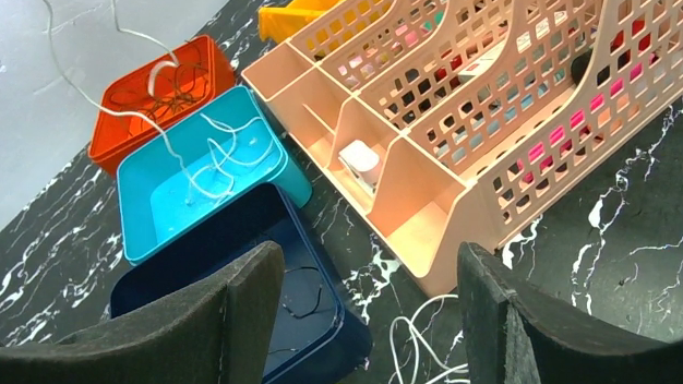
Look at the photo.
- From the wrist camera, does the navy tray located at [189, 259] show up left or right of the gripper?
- left
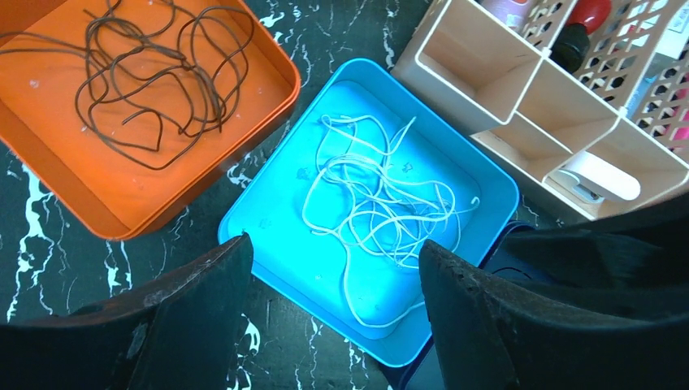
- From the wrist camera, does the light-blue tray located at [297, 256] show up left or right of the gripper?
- left
